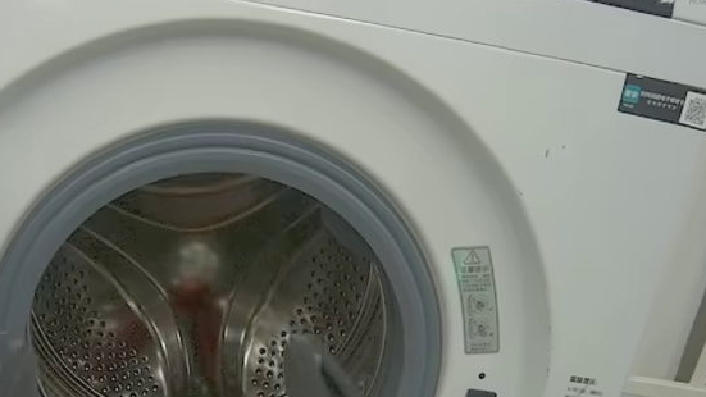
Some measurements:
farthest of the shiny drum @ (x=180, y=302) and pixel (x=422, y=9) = The shiny drum @ (x=180, y=302).
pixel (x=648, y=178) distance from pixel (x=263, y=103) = 10.4 in.
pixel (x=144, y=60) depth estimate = 15.8 in.
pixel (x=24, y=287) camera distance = 15.3 in.
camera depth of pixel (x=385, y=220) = 18.0 in.
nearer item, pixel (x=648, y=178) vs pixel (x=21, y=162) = Pixel (x=21, y=162).
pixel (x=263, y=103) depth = 16.8 in.
